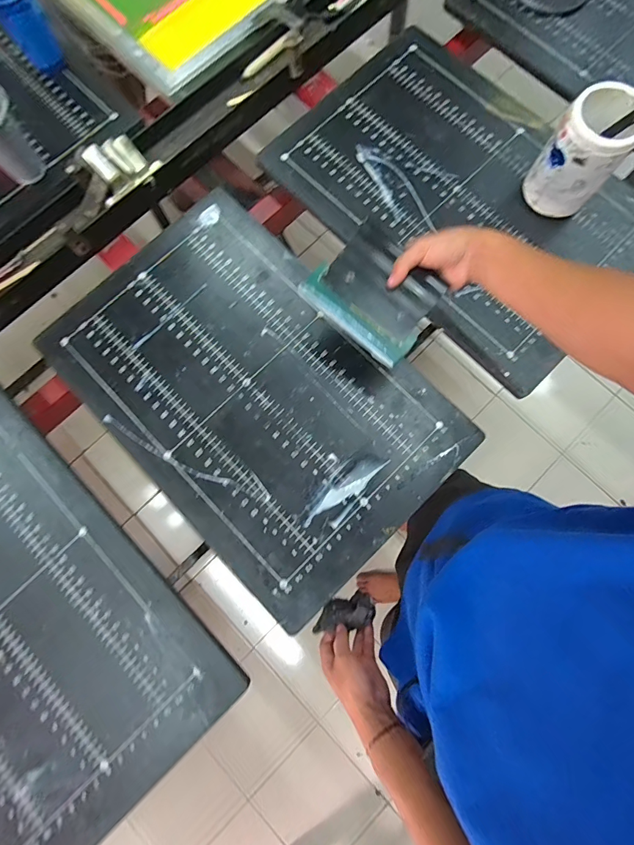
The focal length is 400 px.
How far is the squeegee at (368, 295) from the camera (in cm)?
52.4
